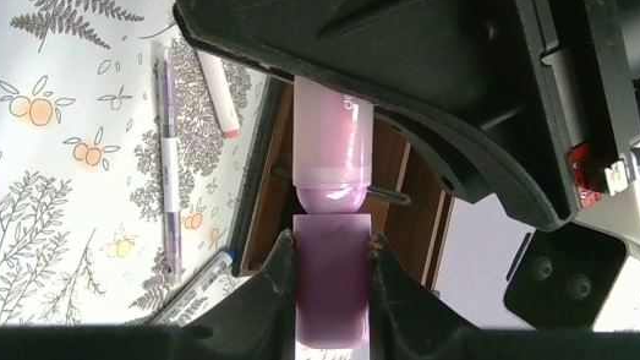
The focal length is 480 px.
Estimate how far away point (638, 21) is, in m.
0.139
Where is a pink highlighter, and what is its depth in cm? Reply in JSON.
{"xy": [333, 123], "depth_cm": 13.8}
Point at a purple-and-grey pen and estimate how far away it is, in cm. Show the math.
Position in the image: (167, 96)
Opposite edges: (165, 50), (175, 280)
Span in pixels = √((175 − 165)² + (280 − 50)²) = 230 px
Actual span ≈ 14.9 cm
Depth = focal length × actual span ÷ span in pixels = 480 × 14.9 ÷ 230 = 31.1 cm
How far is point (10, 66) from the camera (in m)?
0.213
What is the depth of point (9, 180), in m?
0.222
